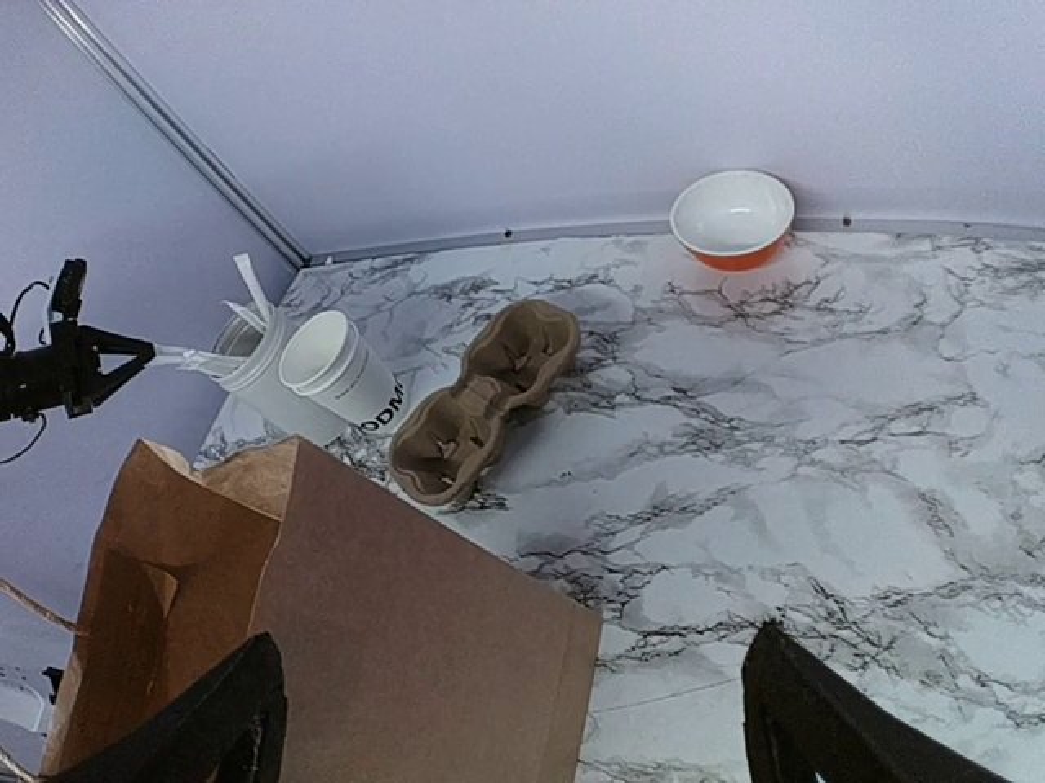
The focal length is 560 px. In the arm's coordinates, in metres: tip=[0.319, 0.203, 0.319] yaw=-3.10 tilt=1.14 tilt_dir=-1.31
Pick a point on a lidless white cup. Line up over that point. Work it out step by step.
Lidless white cup: pixel (329, 366)
Where the gripper would land: (712, 709)
Gap right in the picture ≈ -0.270 m
Gap up in the picture ≈ 0.299 m
Picture right, in the arm's axes = (cos(yaw), sin(yaw)) = (cos(-3.10), sin(-3.10)) = (-0.999, -0.042)
Picture up, in the arm's axes = (-sin(yaw), cos(yaw)) = (0.042, -0.999)
Move = gap right · picture right + gap up · picture up = -0.270 · (-0.999, -0.042) + 0.299 · (0.042, -0.999) = (0.282, -0.287) m
New position = tip + move = (0.319, 0.203) + (0.282, -0.287) = (0.601, -0.084) m
Distance to move = √(0.282² + (-0.287)²) = 0.402 m
Already lined up (within 0.02 m)? 0.402 ≥ 0.02, so no
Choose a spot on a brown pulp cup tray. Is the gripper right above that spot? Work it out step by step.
Brown pulp cup tray: pixel (448, 441)
Where the gripper would land: (712, 709)
Gap right in the picture ≈ -0.204 m
Gap up in the picture ≈ 0.262 m
Picture right, in the arm's axes = (cos(yaw), sin(yaw)) = (cos(-3.10), sin(-3.10)) = (-0.999, -0.042)
Picture up, in the arm's axes = (-sin(yaw), cos(yaw)) = (0.042, -0.999)
Move = gap right · picture right + gap up · picture up = -0.204 · (-0.999, -0.042) + 0.262 · (0.042, -0.999) = (0.215, -0.253) m
New position = tip + move = (0.319, 0.203) + (0.215, -0.253) = (0.534, -0.050) m
Distance to move = √(0.215² + (-0.253)²) = 0.332 m
Lined up (within 0.02 m)? 0.332 ≥ 0.02, so no
